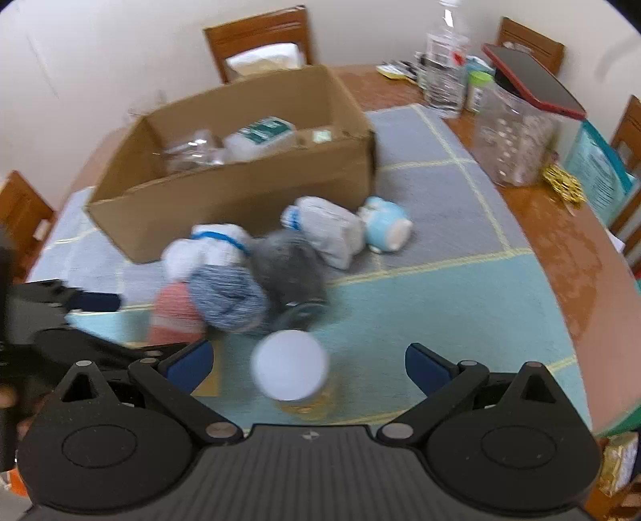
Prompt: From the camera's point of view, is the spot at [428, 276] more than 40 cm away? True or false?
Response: false

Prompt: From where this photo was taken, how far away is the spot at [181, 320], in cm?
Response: roughly 22.7 cm

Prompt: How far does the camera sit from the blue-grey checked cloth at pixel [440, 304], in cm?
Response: roughly 24.7 cm

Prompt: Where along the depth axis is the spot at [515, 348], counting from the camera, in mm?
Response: roughly 211 mm

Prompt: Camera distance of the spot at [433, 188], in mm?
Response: roughly 323 mm

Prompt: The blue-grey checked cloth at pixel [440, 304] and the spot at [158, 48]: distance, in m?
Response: roughly 1.315 m

